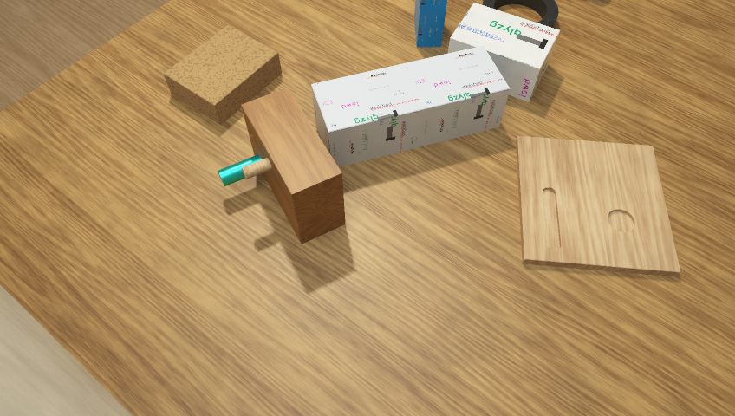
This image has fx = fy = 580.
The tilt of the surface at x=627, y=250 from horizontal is 0 deg.
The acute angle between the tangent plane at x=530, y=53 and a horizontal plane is 0 deg.
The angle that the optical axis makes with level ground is 57 deg.
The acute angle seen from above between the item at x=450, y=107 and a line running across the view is 18 deg.
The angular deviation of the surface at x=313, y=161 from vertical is 90 deg.
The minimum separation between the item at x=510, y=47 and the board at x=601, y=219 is 0.068 m.
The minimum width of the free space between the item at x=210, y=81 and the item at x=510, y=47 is 0.225 m.
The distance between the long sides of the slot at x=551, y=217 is 0.016 m.
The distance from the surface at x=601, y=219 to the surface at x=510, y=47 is 0.248 m.
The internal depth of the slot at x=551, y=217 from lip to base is 0.005 m.
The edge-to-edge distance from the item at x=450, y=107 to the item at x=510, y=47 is 0.004 m.
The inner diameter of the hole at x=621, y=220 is 0.031 m.
